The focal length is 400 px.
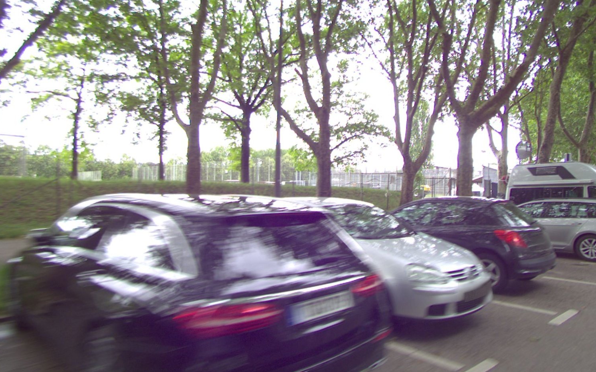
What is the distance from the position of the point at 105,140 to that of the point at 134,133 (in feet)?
7.95

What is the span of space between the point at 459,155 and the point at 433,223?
763 cm

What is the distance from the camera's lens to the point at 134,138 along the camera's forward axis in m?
27.1

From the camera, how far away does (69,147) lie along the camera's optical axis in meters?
24.3

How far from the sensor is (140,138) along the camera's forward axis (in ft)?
89.1

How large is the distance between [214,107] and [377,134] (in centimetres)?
1483

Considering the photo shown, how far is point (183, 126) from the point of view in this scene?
15003 mm

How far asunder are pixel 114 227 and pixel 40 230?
1.41 m

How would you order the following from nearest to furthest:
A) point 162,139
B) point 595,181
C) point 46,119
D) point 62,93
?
point 595,181
point 162,139
point 62,93
point 46,119

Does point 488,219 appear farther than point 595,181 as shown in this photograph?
No

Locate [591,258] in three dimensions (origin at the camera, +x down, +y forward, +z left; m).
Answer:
(1.62, 9.15, -6.76)

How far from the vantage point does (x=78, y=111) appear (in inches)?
882

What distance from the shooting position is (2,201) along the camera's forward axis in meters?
14.0

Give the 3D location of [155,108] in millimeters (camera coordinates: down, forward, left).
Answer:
(-4161, 22192, 7963)

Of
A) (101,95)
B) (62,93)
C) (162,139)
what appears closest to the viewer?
(101,95)

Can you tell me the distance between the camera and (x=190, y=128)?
14.3m

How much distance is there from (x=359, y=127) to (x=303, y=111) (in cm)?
712

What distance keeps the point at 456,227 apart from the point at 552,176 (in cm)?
1019

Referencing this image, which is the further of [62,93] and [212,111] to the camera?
[212,111]

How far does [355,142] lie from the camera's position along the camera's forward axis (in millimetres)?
38612

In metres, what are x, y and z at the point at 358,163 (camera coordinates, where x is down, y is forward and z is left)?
(-1.88, 34.90, -5.34)

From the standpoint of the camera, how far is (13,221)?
13.1 meters

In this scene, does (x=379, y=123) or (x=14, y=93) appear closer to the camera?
(x=14, y=93)
